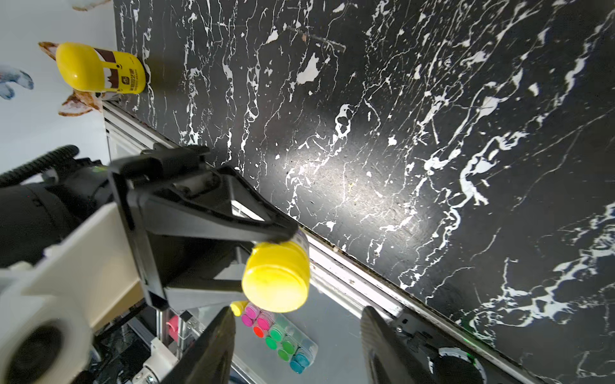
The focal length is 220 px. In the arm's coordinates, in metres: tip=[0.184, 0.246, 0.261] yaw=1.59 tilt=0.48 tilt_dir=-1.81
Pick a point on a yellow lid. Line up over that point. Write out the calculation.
Yellow lid: at (276, 275)
Going straight down, the gripper lands at: (379, 177)
Error right in the picture ≈ -0.015 m
Error up in the picture ≈ 0.013 m (measured in the arm's xy plane; from this camera angle, the point appears below the landing spot)
Picture right, in the arm's axes = (cos(yaw), sin(yaw)) = (cos(1.59), sin(1.59)) = (-0.019, 1.000)
Picture up, in the arm's axes = (-sin(yaw), cos(yaw)) = (-1.000, -0.019)
Move = error right * picture right + error up * picture up = -0.015 * (-0.019, 1.000) + 0.013 * (-1.000, -0.019) = (-0.013, -0.015) m
New position = tip + move = (0.184, 0.246) + (-0.013, -0.015) = (0.171, 0.231) m
Distance to move = sqrt((-0.013)^2 + (-0.015)^2) = 0.01985 m
Lined up already (within 0.02 m)? 0.01985 < 0.02, so yes
